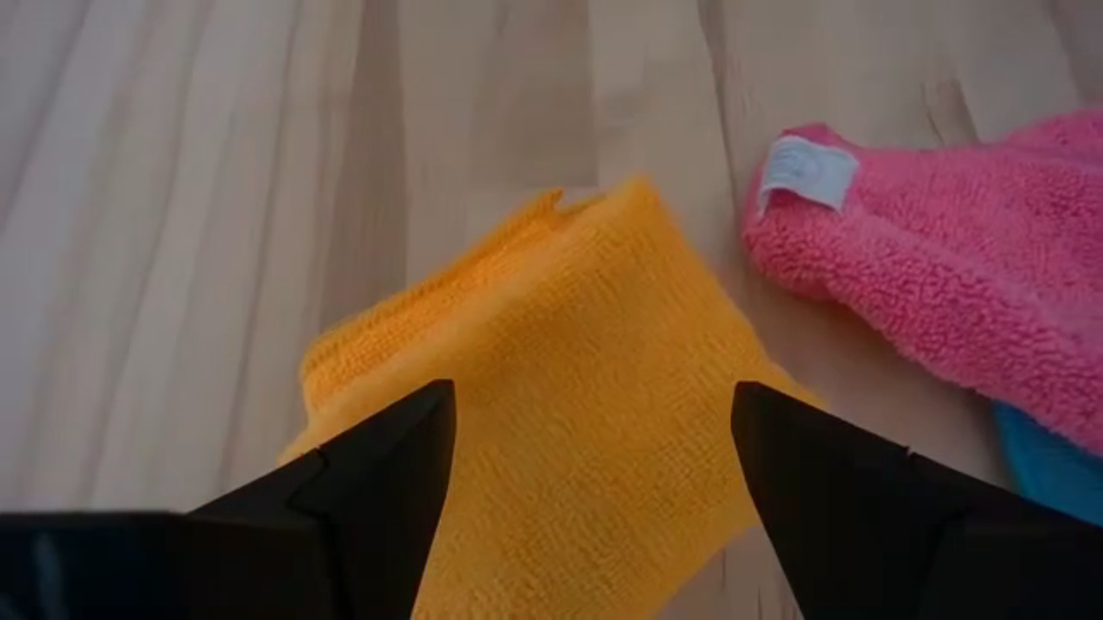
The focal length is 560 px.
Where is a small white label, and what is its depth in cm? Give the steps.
Position in the image: (810, 169)
Endpoints: (766, 171), (845, 195)
Size in the image = √((845 - 766)² + (195 - 171)²) = 83 px
True size ≈ 2.3 cm
Depth = focal length · true size / size in the image = 560 · 2.3 / 83 = 15.5 cm
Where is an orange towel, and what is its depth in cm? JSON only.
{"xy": [579, 326], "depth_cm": 12.2}
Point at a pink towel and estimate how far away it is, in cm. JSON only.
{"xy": [917, 238], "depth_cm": 14.9}
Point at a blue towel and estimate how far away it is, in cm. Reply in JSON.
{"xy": [1055, 471], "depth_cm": 14.8}
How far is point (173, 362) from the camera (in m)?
0.171
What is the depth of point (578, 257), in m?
0.121
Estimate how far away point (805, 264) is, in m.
0.157
